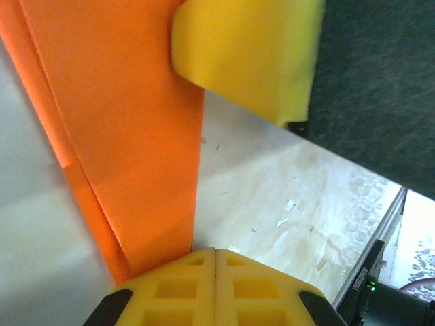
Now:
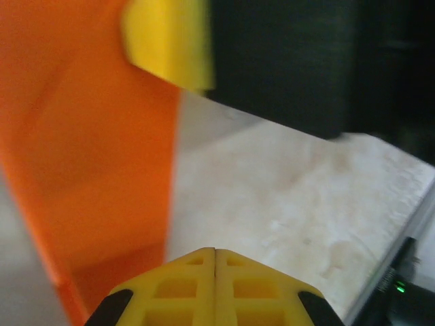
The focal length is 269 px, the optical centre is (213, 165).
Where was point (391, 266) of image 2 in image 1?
[364, 266]
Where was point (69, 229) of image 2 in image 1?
[81, 159]
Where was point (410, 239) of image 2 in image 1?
[379, 241]
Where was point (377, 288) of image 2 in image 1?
[351, 287]
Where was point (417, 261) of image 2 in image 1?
[383, 263]
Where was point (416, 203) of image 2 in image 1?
[387, 207]
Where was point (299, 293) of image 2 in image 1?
on the gripper
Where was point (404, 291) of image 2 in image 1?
[374, 290]
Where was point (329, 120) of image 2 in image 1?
moved
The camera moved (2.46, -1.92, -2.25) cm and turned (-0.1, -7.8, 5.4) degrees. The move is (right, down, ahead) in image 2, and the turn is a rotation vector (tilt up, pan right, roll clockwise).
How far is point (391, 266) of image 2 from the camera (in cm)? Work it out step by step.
Same point in image 1: (364, 266)
Lens distortion: small
With the camera's turn undone = (364, 266) rotated by (0.1, 7.8, -5.4) degrees = (426, 257)
Parallax in x = 426 − 391 = 35 px
Pixels from centre = 426 − 213 = 213 px
Depth = (focal length × move right − pixels from centre × move ahead) ÷ parallax = (269 × 2.46 − 213 × (-2.25)) ÷ 35 = (661.74 − (-479.25)) ÷ 35 = 1140.99 ÷ 35 = 32.6 cm
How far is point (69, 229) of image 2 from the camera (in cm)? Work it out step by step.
Same point in image 1: (81, 159)
Lens distortion: small
With the camera's turn undone = (81, 159) rotated by (0.1, 7.8, -5.4) degrees = (124, 169)
Parallax in y = 169 − 229 = -60 px
Pixels from centre = 169 − 165 = 4 px
Depth = (focal length × move down − pixels from centre × move ahead) ÷ parallax = (269 × (-1.92) − 4 × (-2.25)) ÷ (-60) = (-516.48 − (-9)) ÷ (-60) = -507.48 ÷ (-60) = 8.5 cm
